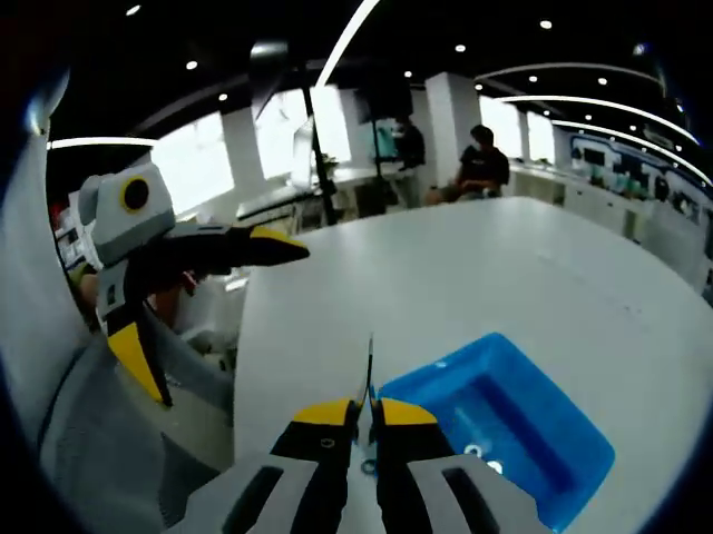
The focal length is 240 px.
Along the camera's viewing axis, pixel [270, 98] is 58.9 cm out.
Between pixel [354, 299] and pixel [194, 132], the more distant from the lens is pixel [194, 132].
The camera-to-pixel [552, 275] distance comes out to 32.9 cm.
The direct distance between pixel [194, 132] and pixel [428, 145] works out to 427.0 cm.
